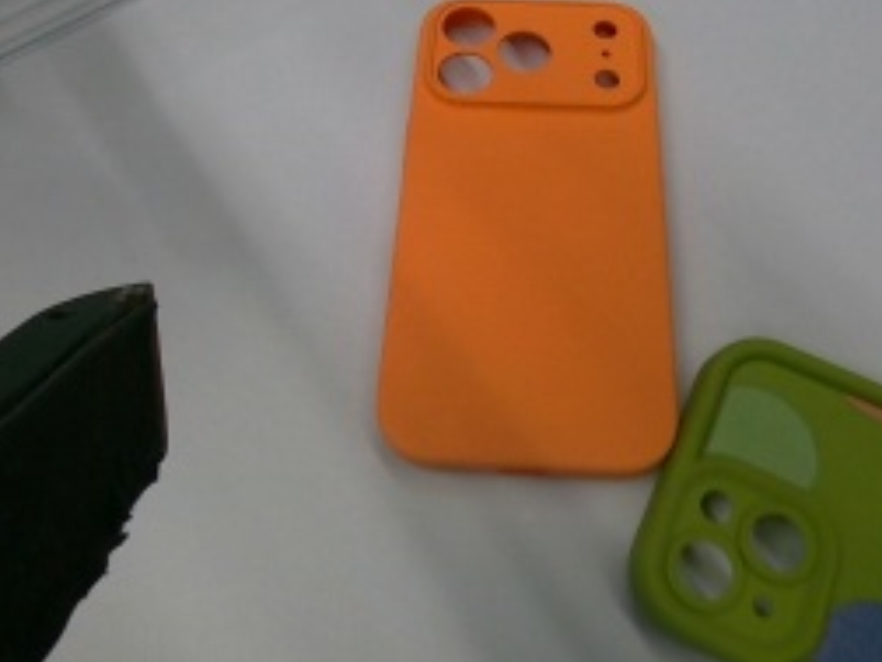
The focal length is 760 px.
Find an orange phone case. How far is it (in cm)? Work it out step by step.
Pixel: (530, 366)
Opposite edges: (397, 238), (663, 238)
Size in pixels = 663 − 397 = 266 px
True size ≈ 7.4 cm
Distance from the camera = focal length × true size / size in pixels = 760 × 7.4 / 266 = 21.1 cm
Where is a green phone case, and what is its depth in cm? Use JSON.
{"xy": [803, 565], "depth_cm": 17.0}
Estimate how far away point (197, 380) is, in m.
0.208
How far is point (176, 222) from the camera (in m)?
0.232
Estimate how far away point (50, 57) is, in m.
0.264
